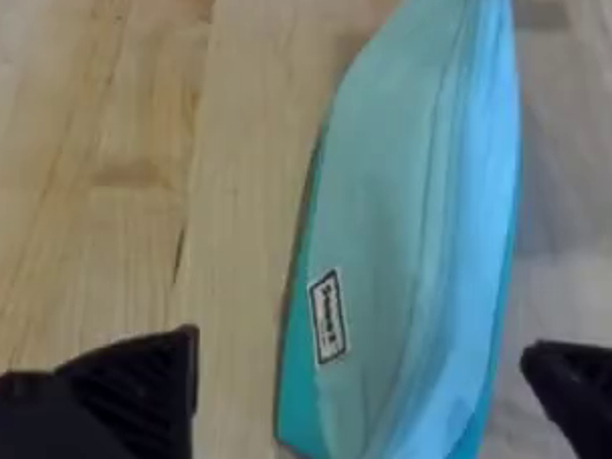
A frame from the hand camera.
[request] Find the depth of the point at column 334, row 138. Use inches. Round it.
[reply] approx. 13 inches
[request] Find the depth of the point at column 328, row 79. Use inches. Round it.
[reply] approx. 16 inches
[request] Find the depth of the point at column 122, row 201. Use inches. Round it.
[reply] approx. 13 inches
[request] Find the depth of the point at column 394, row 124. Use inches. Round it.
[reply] approx. 11 inches
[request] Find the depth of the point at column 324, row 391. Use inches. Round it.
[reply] approx. 10 inches
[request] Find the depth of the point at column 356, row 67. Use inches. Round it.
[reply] approx. 14 inches
